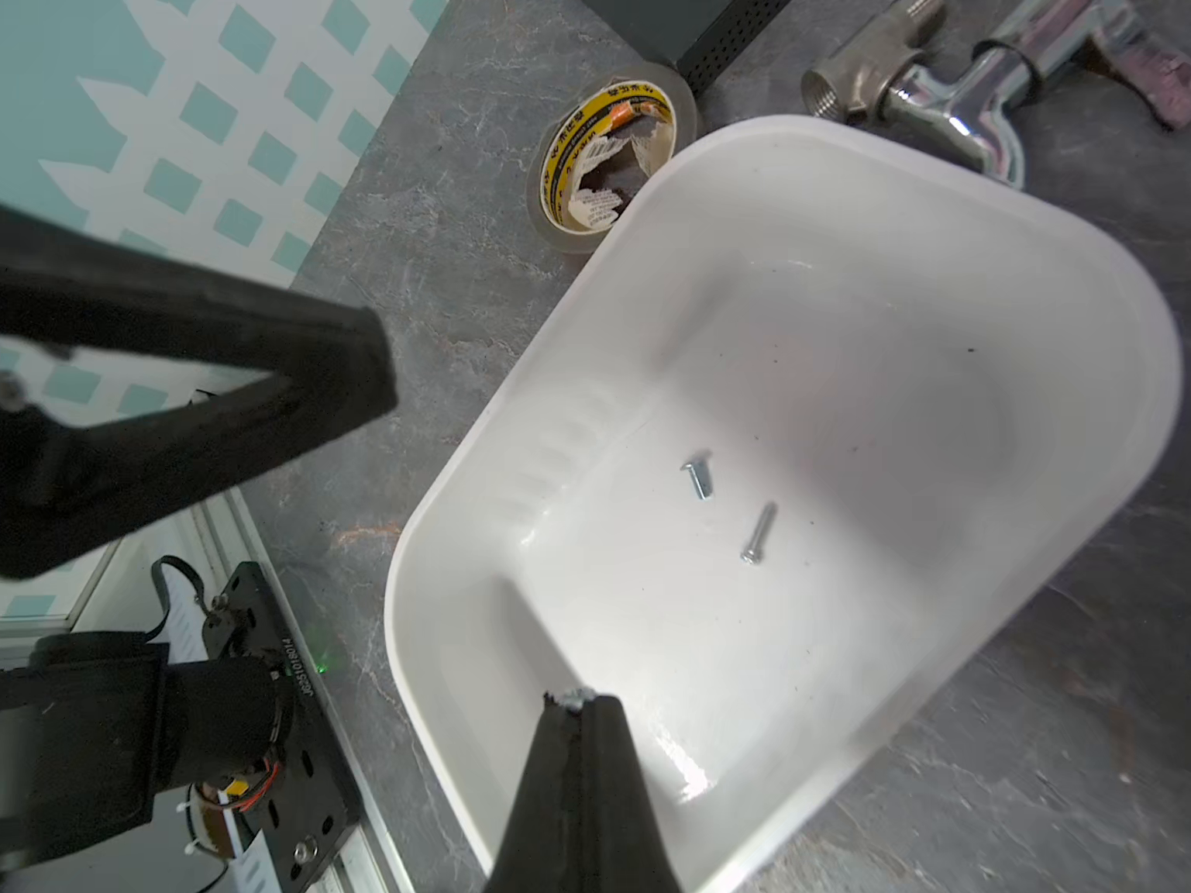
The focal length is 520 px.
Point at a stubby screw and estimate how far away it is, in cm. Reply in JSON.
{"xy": [697, 479], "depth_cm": 22.6}
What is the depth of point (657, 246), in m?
0.222
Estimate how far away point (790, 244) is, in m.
0.226
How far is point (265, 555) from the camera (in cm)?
39.3
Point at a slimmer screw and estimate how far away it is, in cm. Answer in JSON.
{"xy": [758, 532], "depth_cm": 21.0}
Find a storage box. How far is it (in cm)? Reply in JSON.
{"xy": [1167, 363], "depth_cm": 11.5}
